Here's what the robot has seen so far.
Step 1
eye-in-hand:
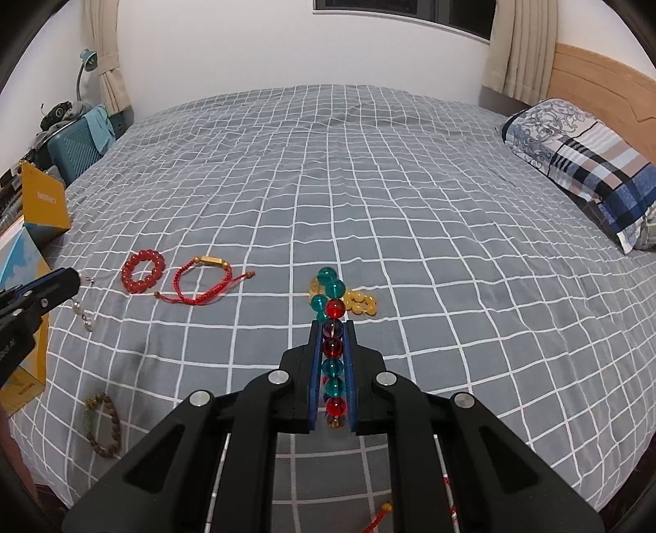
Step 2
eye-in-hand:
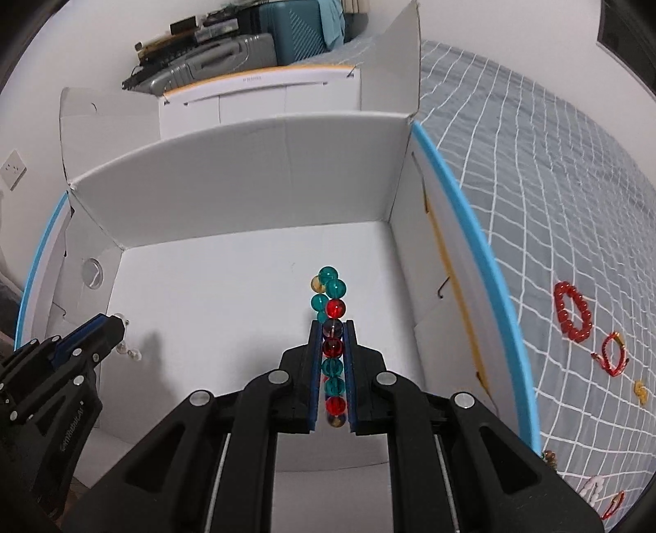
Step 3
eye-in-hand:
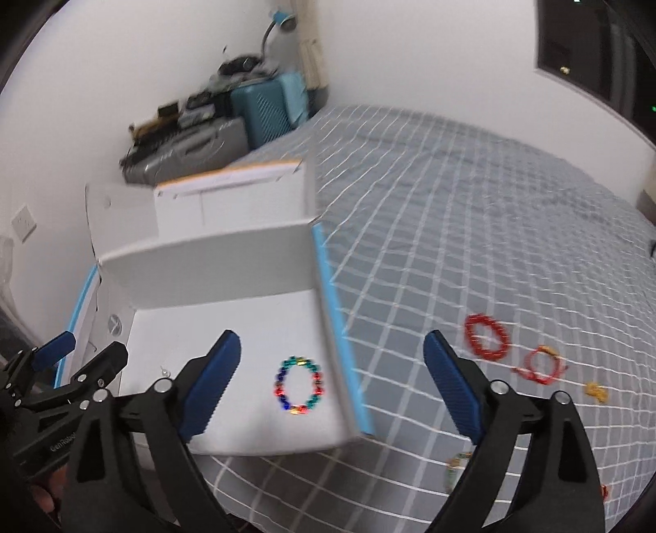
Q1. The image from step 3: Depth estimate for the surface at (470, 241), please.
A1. 44.8 cm

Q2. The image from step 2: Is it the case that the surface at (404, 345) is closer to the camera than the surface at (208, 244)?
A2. Yep

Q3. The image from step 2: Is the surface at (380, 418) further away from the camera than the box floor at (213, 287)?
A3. Nope

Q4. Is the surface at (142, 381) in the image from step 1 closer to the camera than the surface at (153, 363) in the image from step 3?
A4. Yep

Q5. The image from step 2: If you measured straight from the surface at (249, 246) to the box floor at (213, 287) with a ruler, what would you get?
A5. 5.4 cm

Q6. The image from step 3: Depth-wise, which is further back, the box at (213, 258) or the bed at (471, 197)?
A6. The bed

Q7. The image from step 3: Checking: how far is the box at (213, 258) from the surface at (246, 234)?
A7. 6.0 cm

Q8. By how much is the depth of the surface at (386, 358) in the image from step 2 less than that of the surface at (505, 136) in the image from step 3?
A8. 61.0 cm

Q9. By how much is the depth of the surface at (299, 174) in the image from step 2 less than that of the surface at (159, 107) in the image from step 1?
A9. 62.2 cm

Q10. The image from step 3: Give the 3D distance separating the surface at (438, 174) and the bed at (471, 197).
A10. 13.0 cm

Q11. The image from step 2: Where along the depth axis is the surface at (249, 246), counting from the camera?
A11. 23.9 cm

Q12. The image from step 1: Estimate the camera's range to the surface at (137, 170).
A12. 51.5 cm

